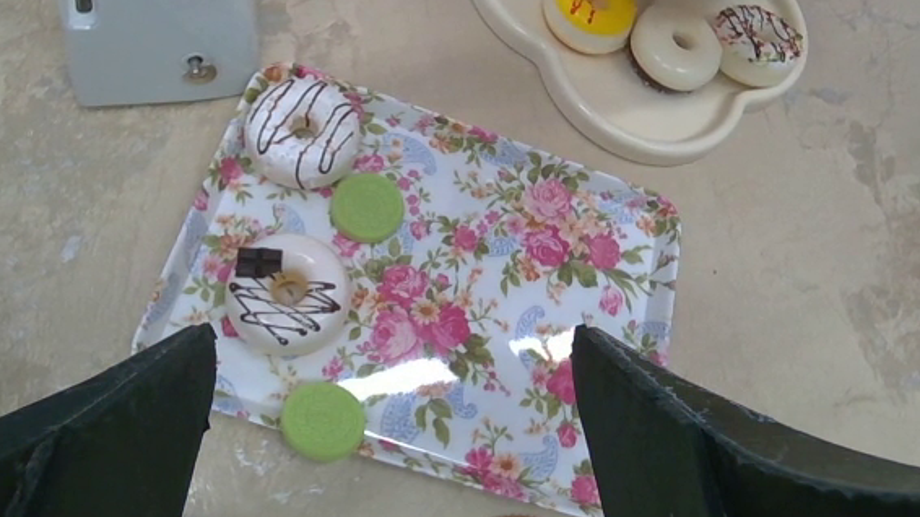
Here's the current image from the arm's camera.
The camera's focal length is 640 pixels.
Input: Do you know how wide the green disc at (x=324, y=417) is in millimetres? Answer in JSON.
Output: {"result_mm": 44}
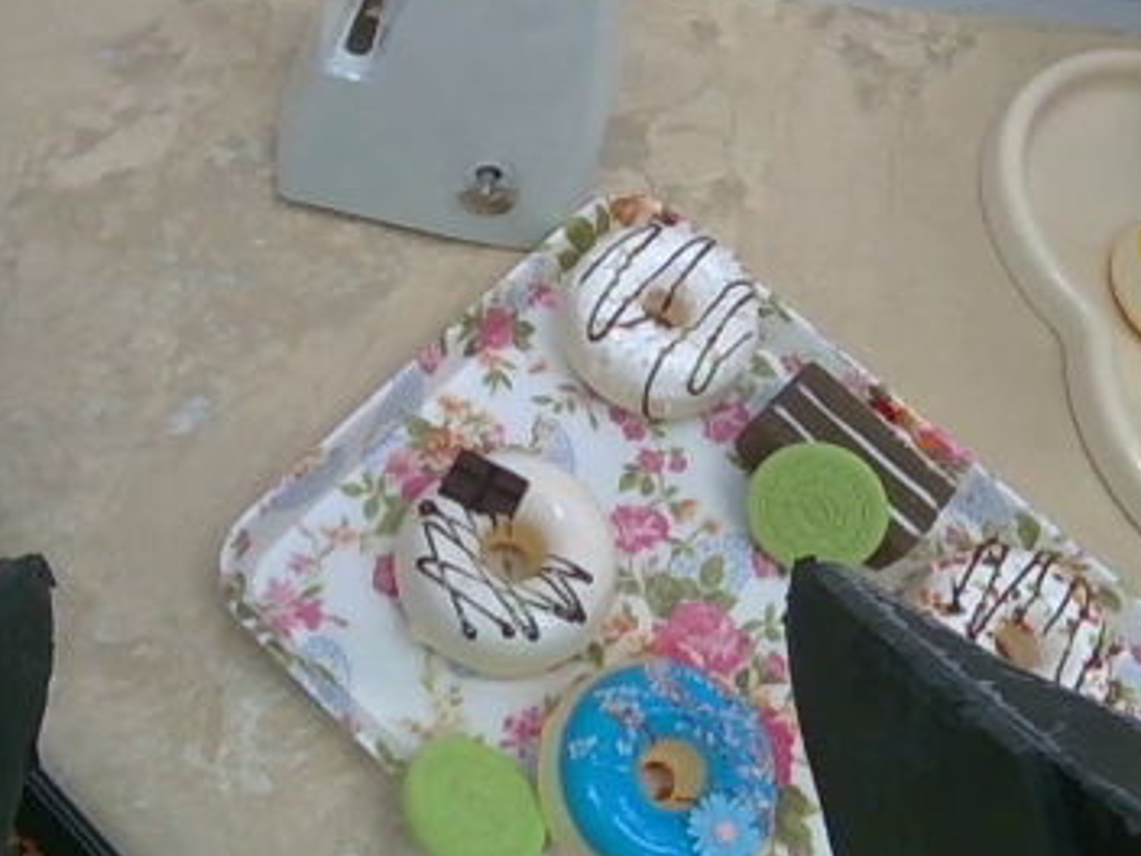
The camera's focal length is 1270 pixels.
Input: Do you know how wide the white chocolate-drizzled donut at (x=662, y=306) is in millimetres? Answer in JSON.
Output: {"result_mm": 66}
